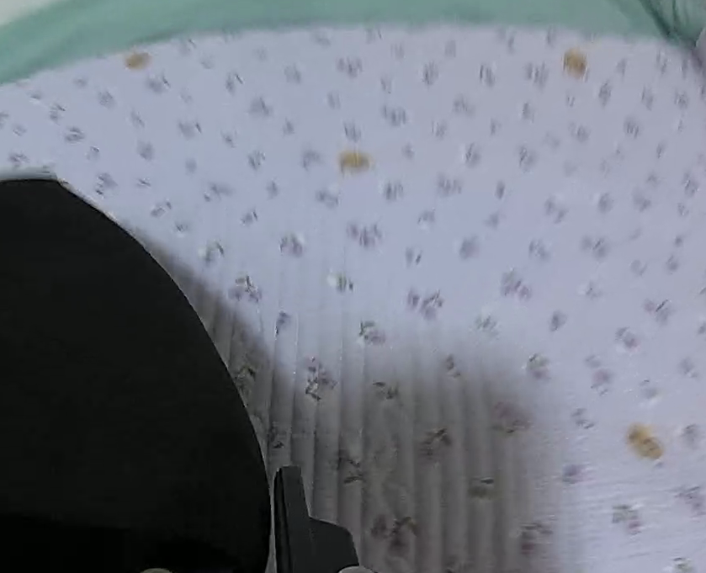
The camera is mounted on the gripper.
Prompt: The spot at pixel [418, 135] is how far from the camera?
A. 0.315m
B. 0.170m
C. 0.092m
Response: A

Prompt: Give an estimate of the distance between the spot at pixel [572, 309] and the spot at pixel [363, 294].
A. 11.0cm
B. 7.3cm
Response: A

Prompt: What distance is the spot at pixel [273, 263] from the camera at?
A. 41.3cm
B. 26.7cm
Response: B

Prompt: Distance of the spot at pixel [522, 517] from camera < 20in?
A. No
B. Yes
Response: B

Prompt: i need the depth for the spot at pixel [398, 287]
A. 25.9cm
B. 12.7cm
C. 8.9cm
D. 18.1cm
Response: A

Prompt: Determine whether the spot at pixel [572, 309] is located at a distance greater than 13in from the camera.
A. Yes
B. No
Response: B

